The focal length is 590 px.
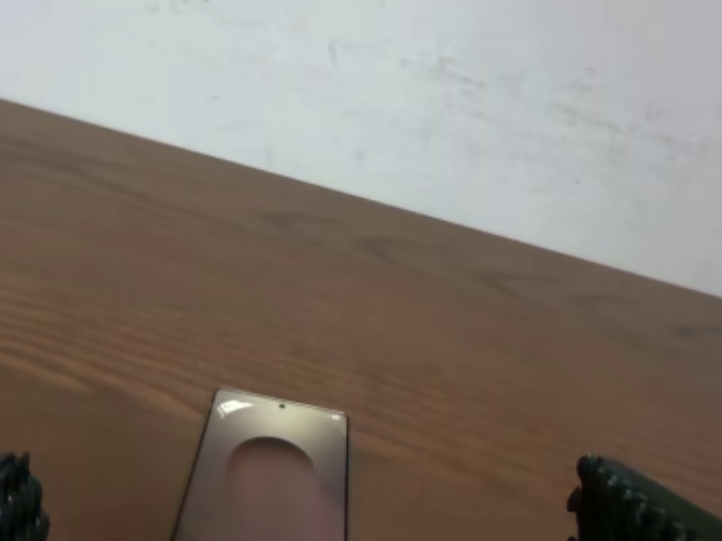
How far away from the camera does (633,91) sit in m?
0.579

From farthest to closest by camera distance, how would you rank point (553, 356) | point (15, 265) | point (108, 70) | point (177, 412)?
point (108, 70), point (553, 356), point (15, 265), point (177, 412)

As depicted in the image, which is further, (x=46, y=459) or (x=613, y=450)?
(x=613, y=450)

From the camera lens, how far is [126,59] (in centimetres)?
55.6

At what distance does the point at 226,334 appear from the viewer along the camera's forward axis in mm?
376

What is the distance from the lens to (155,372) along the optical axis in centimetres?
32.9

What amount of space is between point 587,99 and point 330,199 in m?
0.263

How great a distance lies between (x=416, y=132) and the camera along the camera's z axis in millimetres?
594

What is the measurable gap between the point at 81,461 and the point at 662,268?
61.8 centimetres

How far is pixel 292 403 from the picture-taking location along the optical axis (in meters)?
0.326

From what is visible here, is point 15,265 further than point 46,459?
Yes

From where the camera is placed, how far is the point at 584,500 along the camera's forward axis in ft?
0.331

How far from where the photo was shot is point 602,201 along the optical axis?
0.631 meters

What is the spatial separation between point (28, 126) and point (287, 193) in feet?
0.821

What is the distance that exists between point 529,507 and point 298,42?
1.431ft

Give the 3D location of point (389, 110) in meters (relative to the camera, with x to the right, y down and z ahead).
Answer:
(0.026, -0.156, 0.583)

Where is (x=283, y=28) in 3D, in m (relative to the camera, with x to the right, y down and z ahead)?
(-0.073, -0.224, 0.546)

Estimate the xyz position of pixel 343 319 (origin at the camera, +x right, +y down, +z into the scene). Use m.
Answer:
(-0.013, 0.036, 0.430)

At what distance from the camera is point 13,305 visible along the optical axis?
0.336 m

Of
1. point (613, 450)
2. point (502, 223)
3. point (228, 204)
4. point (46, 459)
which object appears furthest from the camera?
point (502, 223)

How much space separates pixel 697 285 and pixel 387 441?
0.498 meters

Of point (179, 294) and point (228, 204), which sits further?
point (228, 204)

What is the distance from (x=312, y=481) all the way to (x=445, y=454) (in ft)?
0.304
